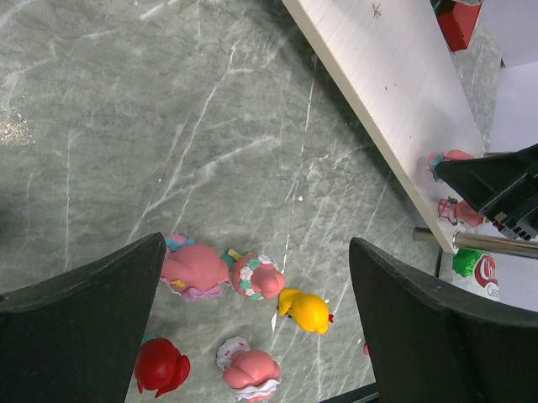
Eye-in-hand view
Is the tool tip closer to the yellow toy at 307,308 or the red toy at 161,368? the red toy
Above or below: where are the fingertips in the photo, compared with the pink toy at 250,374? above
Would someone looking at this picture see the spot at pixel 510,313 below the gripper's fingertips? yes
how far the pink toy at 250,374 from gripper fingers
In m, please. about 0.19 meters
